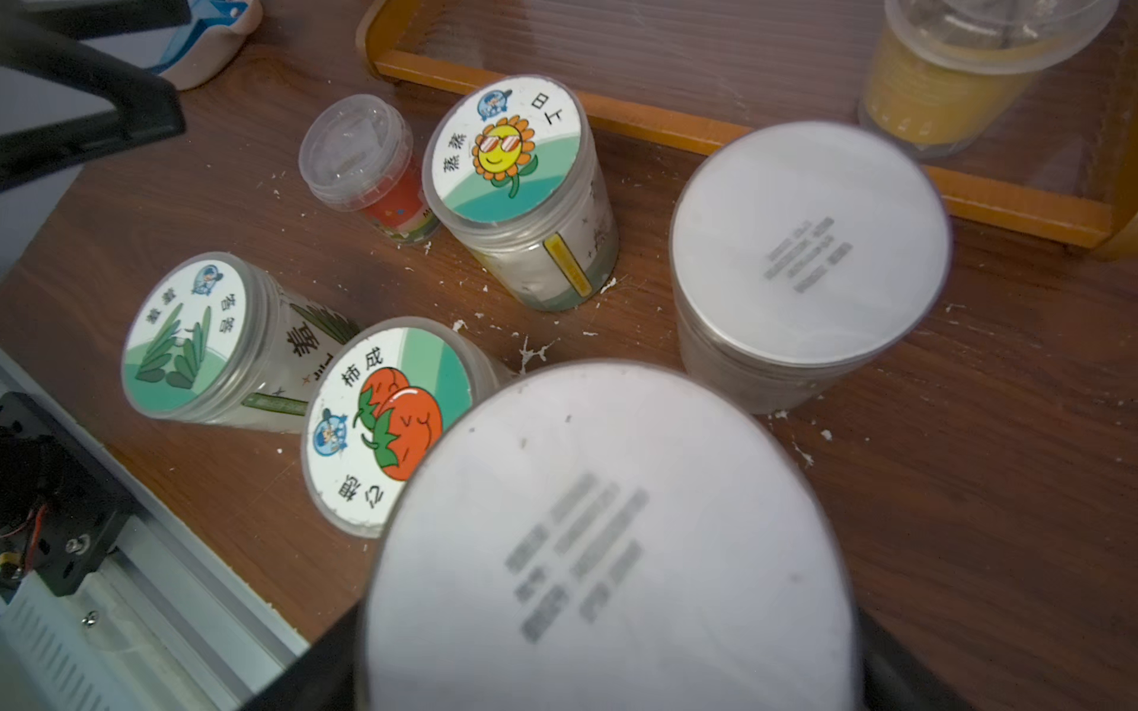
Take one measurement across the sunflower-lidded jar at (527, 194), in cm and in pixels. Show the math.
Real size ≈ 8.3 cm
Opposite edges: (439, 217), (602, 176)
Size in the image = √((602 - 439)² + (217 - 176)²) = 168 px
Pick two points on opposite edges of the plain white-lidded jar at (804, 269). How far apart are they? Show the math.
Real size ≈ 9.1 cm
Opposite edges: (726, 146), (864, 364)
Size in the image = √((864 - 726)² + (364 - 146)²) = 258 px
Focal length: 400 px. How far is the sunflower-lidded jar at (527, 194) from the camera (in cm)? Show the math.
Depth = focal length × real size / size in the image = 400 × 8.3 / 168 = 19.8 cm
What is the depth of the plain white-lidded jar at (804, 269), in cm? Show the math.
Depth = focal length × real size / size in the image = 400 × 9.1 / 258 = 14.1 cm
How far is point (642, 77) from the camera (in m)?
0.303
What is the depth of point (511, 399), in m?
0.092
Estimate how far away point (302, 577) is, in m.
0.247
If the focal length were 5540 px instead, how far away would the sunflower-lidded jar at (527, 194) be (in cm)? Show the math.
Depth = focal length × real size / size in the image = 5540 × 8.3 / 168 = 273.7 cm
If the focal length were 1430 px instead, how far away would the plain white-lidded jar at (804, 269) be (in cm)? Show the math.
Depth = focal length × real size / size in the image = 1430 × 9.1 / 258 = 50.4 cm
